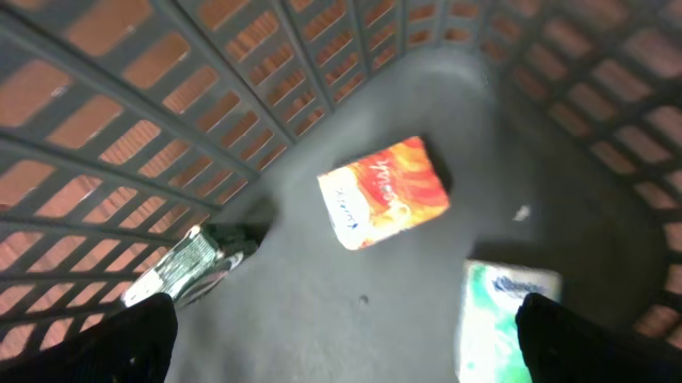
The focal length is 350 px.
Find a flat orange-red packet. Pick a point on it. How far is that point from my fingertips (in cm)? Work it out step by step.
Where the fingertips would meet: pixel (340, 314), depth ≈ 9.5 cm
Flat orange-red packet: pixel (386, 192), depth ≈ 22.2 cm
Ahead = object depth − fingertip depth = 22.2 − 9.5 = 12.7 cm
Right of the fingertips ≈ 2.8 cm
Down from the fingertips ≈ -3.4 cm
Total distance = √(ahead² + right² + down²) = √(12.7² + 2.8² + (-3.4)²) = 13.4 cm
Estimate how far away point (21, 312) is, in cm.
18.4
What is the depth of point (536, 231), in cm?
23.4
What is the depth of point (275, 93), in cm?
19.0
